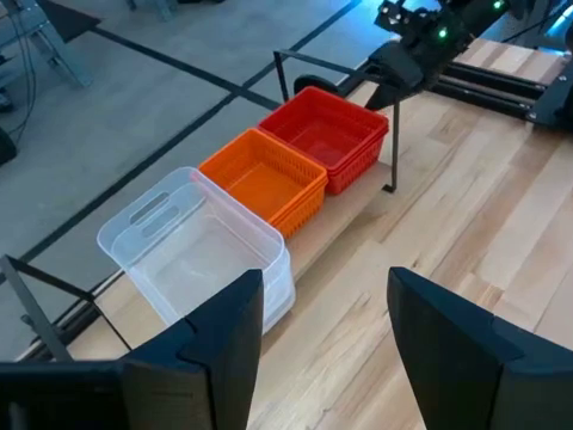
Input: In three-dimensional space, how far apart are the spot at (62, 176) and the spot at (94, 207)? Give it in m.
Output: 0.4
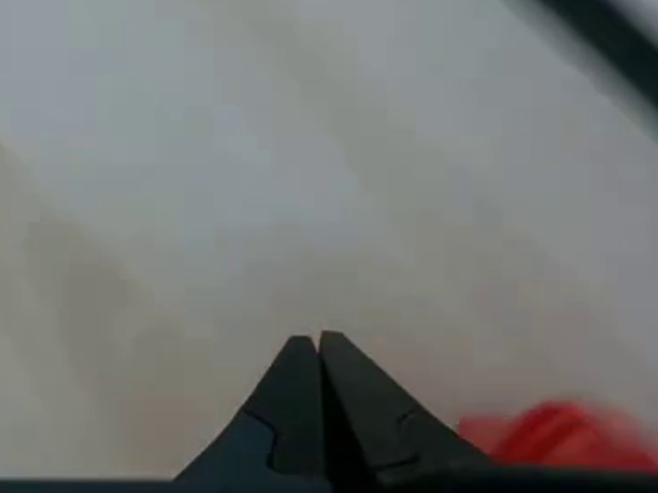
Input: In three-dimensional space, how far apart are the spot at (628, 304) and the spot at (226, 329)? Give it in m.
Output: 0.1
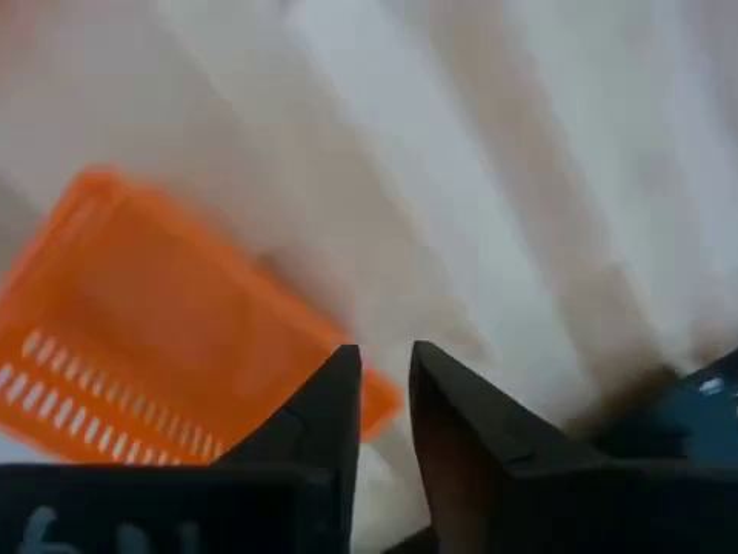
Input: In three-dimensional space, how far apart are the spot at (66, 111) and the spot at (641, 276)? Give it in m.
Output: 0.3
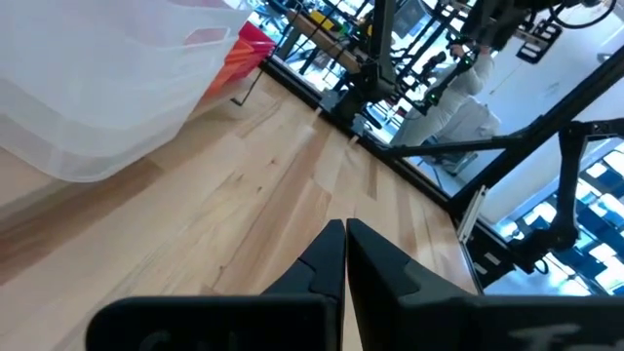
Input: In three-dimensional space, how far apart are the spot at (388, 174) and the spot at (570, 175)? Give it in m.
Output: 0.4
